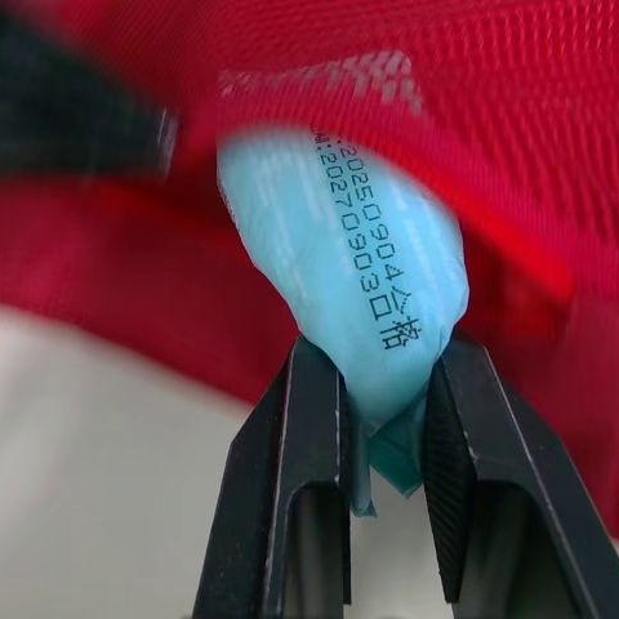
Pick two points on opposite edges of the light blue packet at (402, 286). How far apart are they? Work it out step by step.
Real size ≈ 2.8 cm
Endpoints: (299, 329), (465, 261)
Size in the image = √((465 − 299)² + (329 − 261)²) = 179 px
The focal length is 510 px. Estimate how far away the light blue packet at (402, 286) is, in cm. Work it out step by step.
Distance from the camera = focal length × real size / size in the image = 510 × 2.8 / 179 = 8.0 cm
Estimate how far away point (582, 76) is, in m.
0.105
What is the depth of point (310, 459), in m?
0.062
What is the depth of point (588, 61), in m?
0.107
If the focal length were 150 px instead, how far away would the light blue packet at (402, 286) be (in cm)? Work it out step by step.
Distance from the camera = focal length × real size / size in the image = 150 × 2.8 / 179 = 2.3 cm
